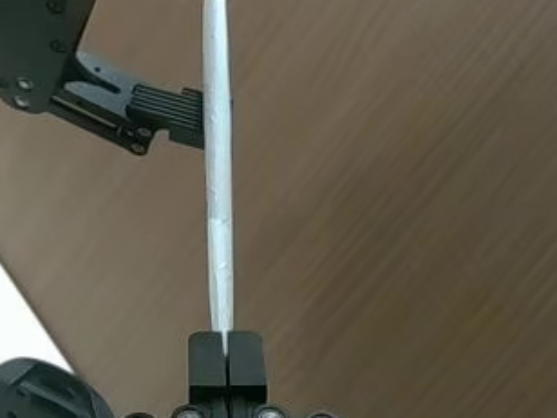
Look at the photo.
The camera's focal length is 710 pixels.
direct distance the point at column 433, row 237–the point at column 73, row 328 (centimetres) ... 29
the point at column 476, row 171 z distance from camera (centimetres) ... 43
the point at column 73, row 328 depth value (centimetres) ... 56
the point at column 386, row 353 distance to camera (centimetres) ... 44
